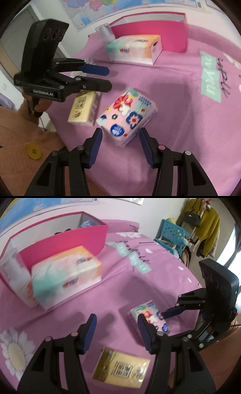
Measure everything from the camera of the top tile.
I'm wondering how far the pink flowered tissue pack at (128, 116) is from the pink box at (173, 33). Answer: 22.5 centimeters
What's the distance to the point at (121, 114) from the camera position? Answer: 12.4 centimeters
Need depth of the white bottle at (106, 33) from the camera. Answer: 20.8 centimeters
